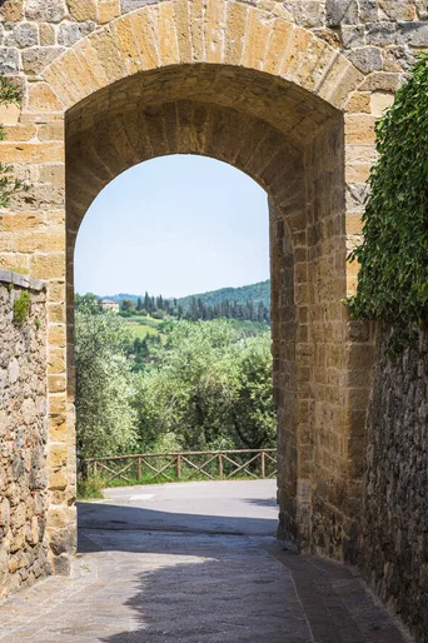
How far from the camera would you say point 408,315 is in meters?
5.94

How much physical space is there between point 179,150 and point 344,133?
9.00 ft

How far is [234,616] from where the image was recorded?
6.33 meters

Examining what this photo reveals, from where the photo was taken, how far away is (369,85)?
8.42m

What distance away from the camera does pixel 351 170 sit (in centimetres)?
835

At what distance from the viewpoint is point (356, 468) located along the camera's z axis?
26.6ft

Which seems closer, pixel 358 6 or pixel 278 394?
pixel 358 6

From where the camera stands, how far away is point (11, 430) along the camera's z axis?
7043mm

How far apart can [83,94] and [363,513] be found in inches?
158

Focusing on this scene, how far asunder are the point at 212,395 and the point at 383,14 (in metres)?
26.8

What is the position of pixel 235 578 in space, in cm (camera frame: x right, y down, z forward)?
(17, 200, 793)

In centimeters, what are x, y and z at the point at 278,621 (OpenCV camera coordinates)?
(39, 182, 618)

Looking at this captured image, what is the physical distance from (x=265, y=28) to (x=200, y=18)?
21.3 inches

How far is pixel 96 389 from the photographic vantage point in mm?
22838

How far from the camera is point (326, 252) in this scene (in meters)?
9.17

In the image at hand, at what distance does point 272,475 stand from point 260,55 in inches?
714

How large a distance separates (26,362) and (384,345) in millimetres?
2634

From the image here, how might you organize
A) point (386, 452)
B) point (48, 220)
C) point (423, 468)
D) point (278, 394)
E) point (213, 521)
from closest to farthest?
point (423, 468), point (386, 452), point (48, 220), point (278, 394), point (213, 521)

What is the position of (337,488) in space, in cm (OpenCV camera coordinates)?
(104, 141, 860)

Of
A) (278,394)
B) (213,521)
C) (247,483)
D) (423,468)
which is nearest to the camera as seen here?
(423,468)

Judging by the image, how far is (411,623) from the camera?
5544 mm

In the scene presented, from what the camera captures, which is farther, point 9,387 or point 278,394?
point 278,394

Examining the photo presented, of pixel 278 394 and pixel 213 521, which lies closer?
pixel 278 394
